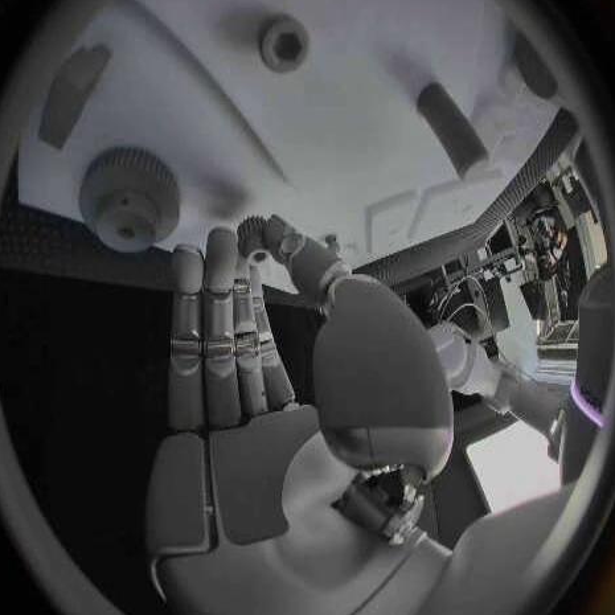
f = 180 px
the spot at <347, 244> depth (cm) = 21.6
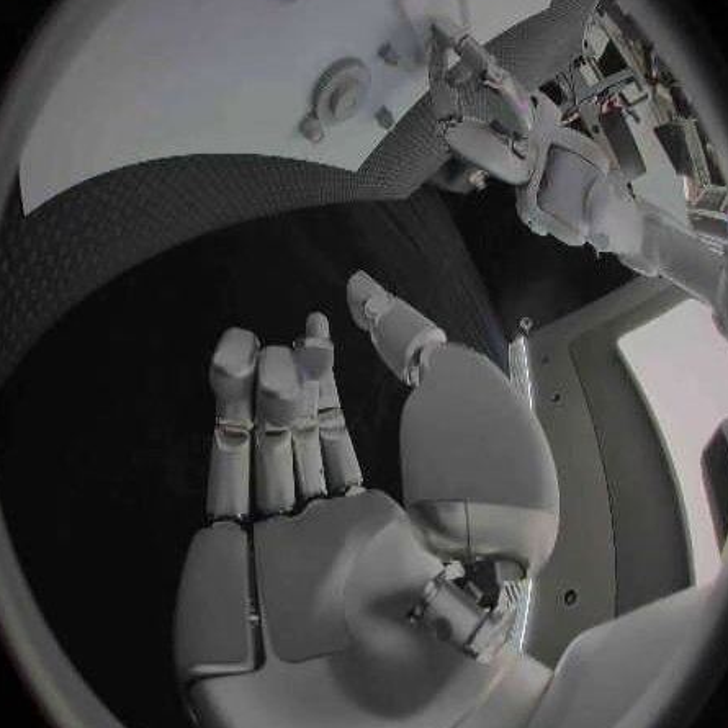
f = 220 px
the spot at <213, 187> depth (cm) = 15.2
